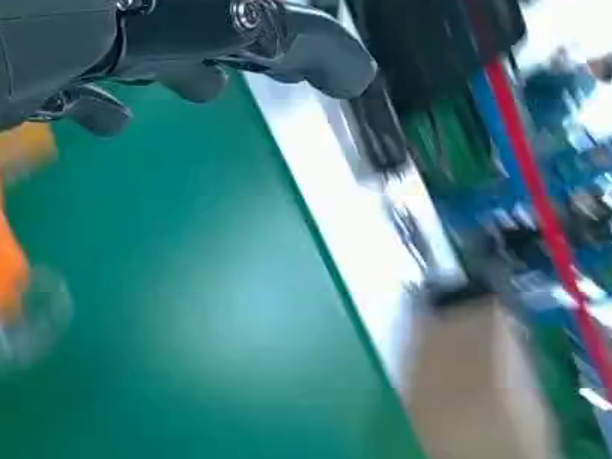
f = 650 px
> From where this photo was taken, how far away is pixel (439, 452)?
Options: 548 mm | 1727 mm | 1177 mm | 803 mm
803 mm
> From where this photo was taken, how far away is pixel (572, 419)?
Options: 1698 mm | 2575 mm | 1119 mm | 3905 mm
2575 mm
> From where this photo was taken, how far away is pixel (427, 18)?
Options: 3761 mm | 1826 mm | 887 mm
1826 mm
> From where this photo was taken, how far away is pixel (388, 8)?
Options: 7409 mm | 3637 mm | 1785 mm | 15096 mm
1785 mm
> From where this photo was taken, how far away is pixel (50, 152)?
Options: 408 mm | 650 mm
408 mm
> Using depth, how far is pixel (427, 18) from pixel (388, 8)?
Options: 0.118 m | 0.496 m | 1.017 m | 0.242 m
0.118 m
